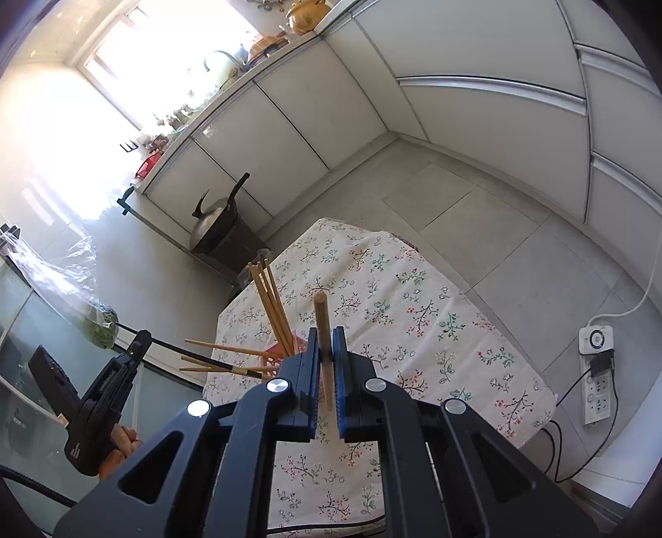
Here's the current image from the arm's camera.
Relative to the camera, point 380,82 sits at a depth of 33 inches.
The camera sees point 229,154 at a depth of 43 inches.
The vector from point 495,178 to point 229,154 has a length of 46 inches.
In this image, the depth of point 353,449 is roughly 12 inches.
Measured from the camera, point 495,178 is 28 inches away.
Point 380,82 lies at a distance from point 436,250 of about 30 inches.
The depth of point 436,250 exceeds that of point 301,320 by 9 inches.
